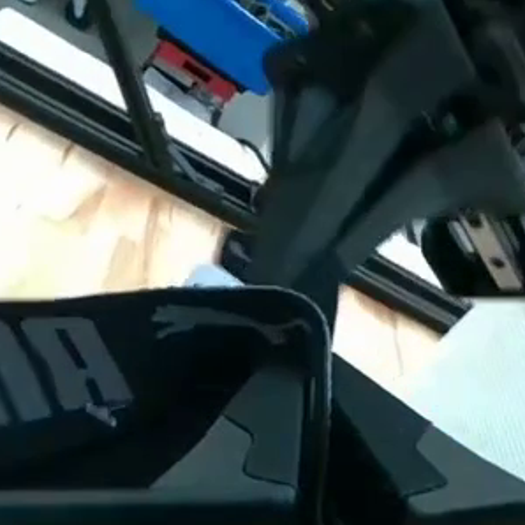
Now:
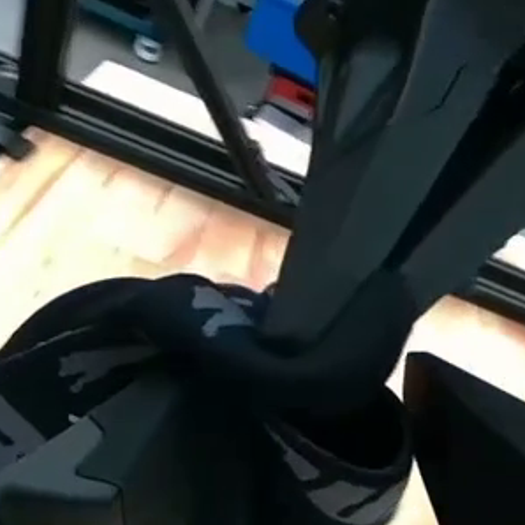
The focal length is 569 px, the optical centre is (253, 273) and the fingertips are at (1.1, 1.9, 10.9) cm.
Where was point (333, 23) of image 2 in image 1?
[293, 70]
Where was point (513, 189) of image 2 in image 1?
[404, 204]
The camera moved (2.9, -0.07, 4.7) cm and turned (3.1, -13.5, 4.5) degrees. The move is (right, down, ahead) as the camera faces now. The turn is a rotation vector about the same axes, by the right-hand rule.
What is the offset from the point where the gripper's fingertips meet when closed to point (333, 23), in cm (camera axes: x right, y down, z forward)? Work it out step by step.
Same point in image 1: (293, 70)
Lens distortion: small
Without the rotation = (293, 70) rotated by (-3.1, 13.5, -4.5) degrees = (415, 89)
Disparity in x = 415 - 333 = 82 px
Pixels from centre = 415 - 253 = 162 px
Depth = (focal length * move right - pixels from centre * move ahead) / disparity = (569 * 2.9 - 162 * 4.7) / 82 = (1650.1 - 761.4) / 82 = 888.7 / 82 = 10.8 cm
Right of the camera = (x - centre x) * depth / focal length = (333 - 253) * 10.8 / 569 = 1.5 cm
Down from the camera = (y - centre y) * depth / focal length = (23 - 273) * 10.8 / 569 = -4.7 cm
From the fingertips = (right, down, depth) - fingertips = (1.5, -4.7, 10.8) - (1.1, 1.9, 10.9) = (0.4, -6.6, -0.1) cm
Would the fingertips close on that exact spot? no
